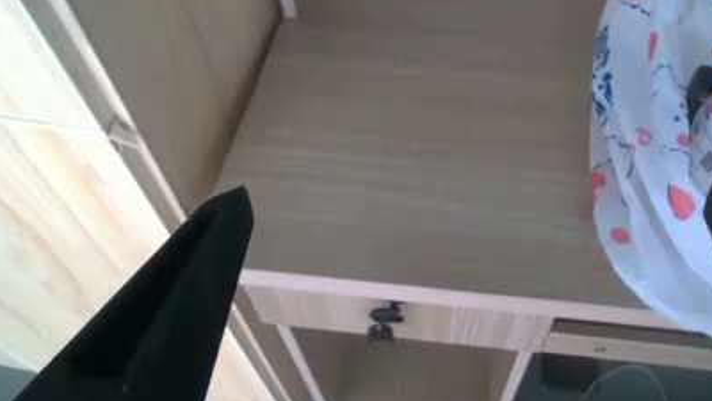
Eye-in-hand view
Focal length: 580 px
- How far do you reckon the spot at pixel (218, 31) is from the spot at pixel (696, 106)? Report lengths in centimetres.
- My estimate is 40.7 cm.
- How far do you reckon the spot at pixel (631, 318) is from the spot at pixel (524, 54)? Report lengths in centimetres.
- My estimate is 30.0 cm.
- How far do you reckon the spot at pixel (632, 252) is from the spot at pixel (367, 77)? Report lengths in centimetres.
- My estimate is 31.2 cm.
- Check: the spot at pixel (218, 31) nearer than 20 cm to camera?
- no
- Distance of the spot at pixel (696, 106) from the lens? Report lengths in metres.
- 0.443 m, roughly.
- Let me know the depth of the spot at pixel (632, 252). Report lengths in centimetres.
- 41.4 cm, roughly.
